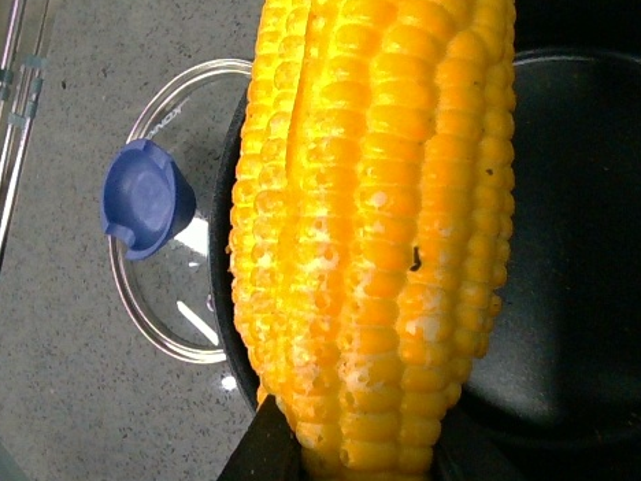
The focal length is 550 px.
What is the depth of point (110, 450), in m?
0.365
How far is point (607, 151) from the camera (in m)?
0.191
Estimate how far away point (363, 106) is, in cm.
7.7
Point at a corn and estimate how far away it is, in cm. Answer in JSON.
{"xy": [371, 210], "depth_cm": 7.5}
